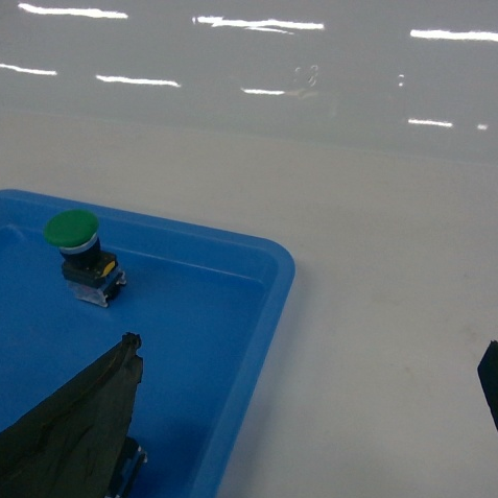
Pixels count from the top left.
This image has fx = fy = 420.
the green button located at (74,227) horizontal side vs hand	Left
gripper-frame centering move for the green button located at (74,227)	Left 0.152 m and down 0.060 m
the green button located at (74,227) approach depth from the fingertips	0.193 m
